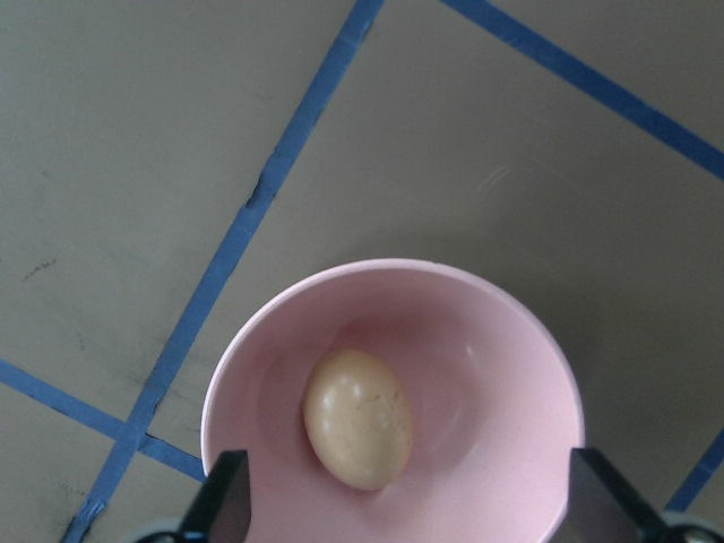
<question>What's the remaining forward stroke to the tan egg @ (x=358, y=417)? In inches, please. Format: JSON</question>
<answer>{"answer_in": 2.1}</answer>
<question>how much do we shift the wrist sideways to center the fingers on the tan egg @ (x=358, y=417)
In inches, please. Format: JSON Positive means right.</question>
<answer>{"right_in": -0.6}</answer>
